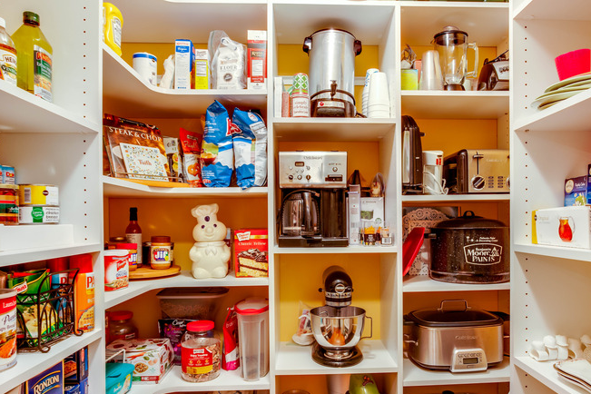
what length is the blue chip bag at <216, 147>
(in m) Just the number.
0.32
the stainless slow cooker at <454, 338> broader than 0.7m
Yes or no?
No.
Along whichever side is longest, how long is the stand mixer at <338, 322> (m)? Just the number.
0.37
